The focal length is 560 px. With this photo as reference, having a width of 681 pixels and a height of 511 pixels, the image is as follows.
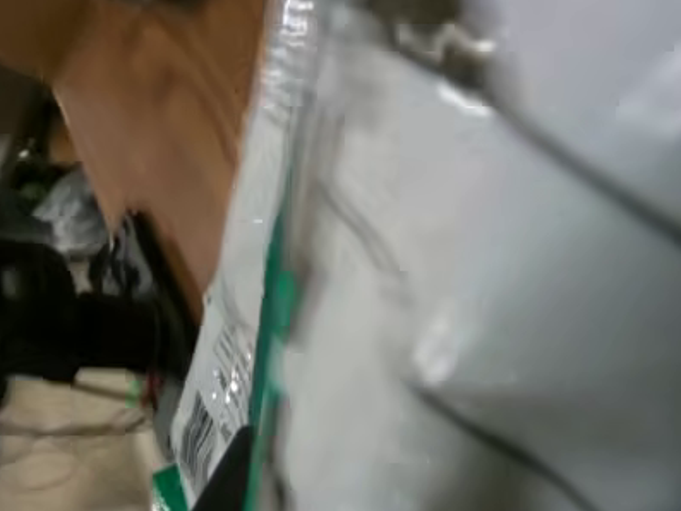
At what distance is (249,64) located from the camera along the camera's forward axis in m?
0.464

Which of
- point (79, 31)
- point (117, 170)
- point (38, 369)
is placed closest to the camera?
point (38, 369)

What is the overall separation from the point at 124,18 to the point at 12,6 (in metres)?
0.188

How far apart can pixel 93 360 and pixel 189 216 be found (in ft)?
0.516

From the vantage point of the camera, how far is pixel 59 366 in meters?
0.355

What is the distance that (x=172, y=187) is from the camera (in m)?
0.512

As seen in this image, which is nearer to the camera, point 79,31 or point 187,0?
point 187,0

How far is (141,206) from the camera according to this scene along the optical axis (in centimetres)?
54.3

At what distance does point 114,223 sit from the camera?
0.577m

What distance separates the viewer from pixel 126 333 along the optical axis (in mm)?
398

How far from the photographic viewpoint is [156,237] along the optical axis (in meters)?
0.511

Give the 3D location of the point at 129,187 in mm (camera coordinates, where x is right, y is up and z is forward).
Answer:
(-223, 72, 567)

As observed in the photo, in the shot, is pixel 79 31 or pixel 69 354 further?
pixel 79 31

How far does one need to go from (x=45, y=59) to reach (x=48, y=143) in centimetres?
100.0

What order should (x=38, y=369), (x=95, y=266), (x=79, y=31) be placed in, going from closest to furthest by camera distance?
(x=38, y=369), (x=95, y=266), (x=79, y=31)

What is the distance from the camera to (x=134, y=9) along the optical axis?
642mm

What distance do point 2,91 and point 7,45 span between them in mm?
1201

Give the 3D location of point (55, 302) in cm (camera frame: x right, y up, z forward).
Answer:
(-19.0, -3.2, 35.3)

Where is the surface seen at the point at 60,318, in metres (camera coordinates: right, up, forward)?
(-0.186, -0.042, 0.352)

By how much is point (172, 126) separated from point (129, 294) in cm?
17.4

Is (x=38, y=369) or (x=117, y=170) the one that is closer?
(x=38, y=369)

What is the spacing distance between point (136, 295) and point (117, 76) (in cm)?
32.2

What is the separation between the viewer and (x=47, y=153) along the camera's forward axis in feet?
5.379
